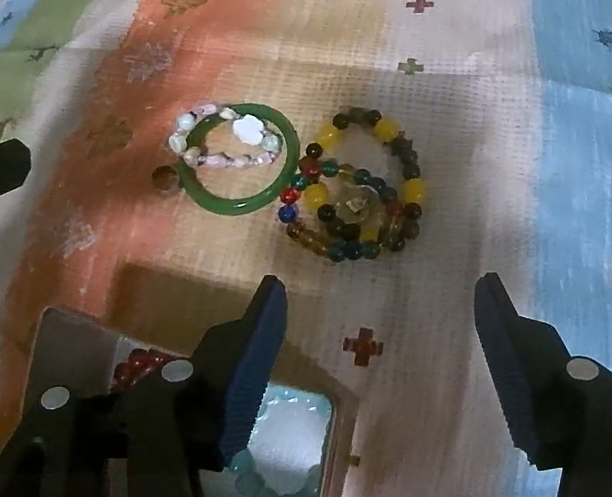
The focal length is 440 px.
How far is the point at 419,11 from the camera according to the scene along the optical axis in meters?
0.264

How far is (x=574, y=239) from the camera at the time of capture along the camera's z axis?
0.203 m

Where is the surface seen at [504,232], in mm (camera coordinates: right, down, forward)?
(103, -7, 212)

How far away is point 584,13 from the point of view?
0.785ft

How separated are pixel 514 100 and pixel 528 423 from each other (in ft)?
0.711

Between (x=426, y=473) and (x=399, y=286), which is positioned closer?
(x=426, y=473)

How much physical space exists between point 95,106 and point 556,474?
0.368m

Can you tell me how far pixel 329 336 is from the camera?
22.0 centimetres

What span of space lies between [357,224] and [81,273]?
0.171m

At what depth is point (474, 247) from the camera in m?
0.214

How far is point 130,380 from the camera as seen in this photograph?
0.739 ft

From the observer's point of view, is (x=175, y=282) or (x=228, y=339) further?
(x=175, y=282)

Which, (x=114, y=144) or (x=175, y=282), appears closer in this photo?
(x=175, y=282)

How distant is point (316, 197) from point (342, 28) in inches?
4.92

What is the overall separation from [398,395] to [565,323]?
9.2cm

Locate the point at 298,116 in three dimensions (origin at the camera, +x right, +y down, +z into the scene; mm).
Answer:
(-6, -79, 258)

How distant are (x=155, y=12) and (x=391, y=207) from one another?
25.4cm

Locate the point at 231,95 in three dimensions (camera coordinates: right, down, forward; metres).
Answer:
(-0.051, -0.097, 0.271)

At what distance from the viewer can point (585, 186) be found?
0.683 ft

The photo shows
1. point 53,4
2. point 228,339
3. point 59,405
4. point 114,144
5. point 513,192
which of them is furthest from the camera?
point 53,4

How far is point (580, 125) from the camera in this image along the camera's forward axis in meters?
0.217

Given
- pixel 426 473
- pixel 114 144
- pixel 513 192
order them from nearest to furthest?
pixel 426 473
pixel 513 192
pixel 114 144

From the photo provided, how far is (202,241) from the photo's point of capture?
0.246 m
